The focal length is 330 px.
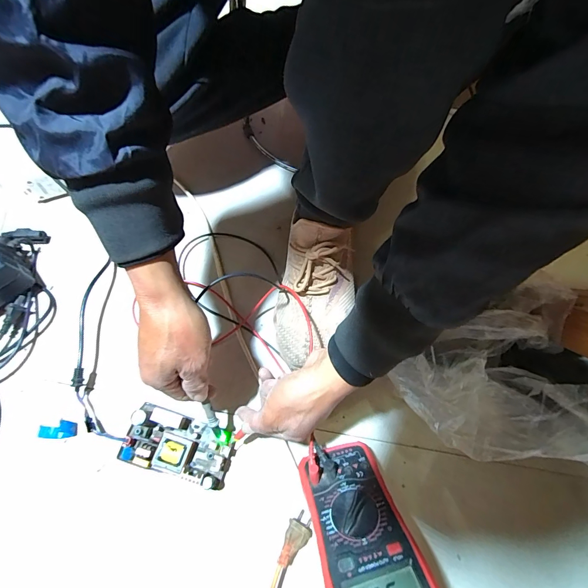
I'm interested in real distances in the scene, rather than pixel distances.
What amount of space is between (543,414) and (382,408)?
17.1 cm

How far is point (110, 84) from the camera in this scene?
0.719ft

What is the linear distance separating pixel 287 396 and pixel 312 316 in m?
0.14

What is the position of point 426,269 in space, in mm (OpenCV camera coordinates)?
(87, -16, 219)

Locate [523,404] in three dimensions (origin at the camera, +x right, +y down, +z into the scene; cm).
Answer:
(23.7, 11.4, 34.4)

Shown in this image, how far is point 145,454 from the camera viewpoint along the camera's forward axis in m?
0.39

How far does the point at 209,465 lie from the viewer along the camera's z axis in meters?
0.39

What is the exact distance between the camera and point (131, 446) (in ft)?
1.29

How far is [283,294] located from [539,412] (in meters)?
0.31

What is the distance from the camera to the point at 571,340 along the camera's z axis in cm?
35.2

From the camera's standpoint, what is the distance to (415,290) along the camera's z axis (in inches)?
8.92

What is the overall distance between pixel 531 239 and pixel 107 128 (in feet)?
0.91

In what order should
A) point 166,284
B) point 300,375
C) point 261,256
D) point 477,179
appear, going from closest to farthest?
point 477,179, point 166,284, point 300,375, point 261,256

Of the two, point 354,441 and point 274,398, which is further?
point 354,441

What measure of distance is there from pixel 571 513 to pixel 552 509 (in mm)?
21

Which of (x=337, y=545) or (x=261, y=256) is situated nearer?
(x=337, y=545)

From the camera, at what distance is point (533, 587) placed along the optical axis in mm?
357

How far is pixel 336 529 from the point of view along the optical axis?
317mm

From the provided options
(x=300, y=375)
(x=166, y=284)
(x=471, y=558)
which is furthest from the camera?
(x=471, y=558)

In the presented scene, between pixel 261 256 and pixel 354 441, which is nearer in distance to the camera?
pixel 354 441

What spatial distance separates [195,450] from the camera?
1.312 feet

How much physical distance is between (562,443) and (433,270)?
0.25 metres

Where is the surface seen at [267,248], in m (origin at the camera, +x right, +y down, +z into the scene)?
(-0.043, -0.073, 0.532)
